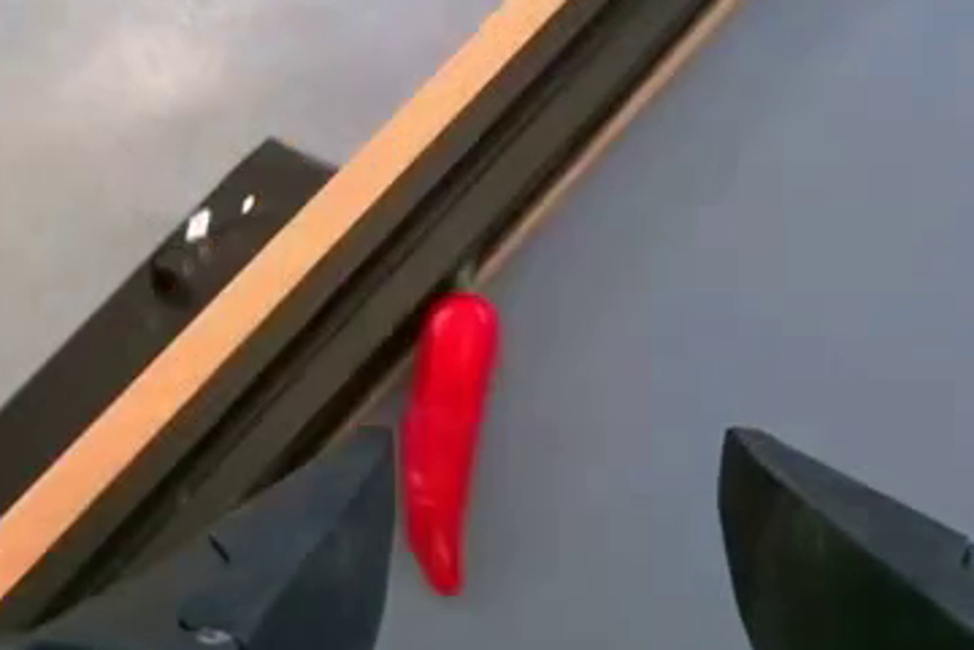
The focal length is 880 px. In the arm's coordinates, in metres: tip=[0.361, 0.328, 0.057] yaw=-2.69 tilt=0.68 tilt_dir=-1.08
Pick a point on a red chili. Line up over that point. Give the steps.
Red chili: pixel (458, 334)
Where the gripper would land: (552, 515)
Error right in the picture ≈ -0.017 m
Error up in the picture ≈ 0.032 m
Picture right, in the arm's axes = (cos(yaw), sin(yaw)) = (cos(-2.69), sin(-2.69)) = (-0.900, -0.436)
Picture up, in the arm's axes = (-sin(yaw), cos(yaw)) = (0.436, -0.900)
Move = error right × picture right + error up × picture up = -0.017 × (-0.900, -0.436) + 0.032 × (0.436, -0.900) = (0.029, -0.021) m
Goal = tip + move = (0.361, 0.328) + (0.029, -0.021) = (0.390, 0.307) m
Length of the move = √(0.029² + (-0.021)²) = 0.036 m
Lined up before the move (within 0.02 m)? 0.036 ≥ 0.02, so no
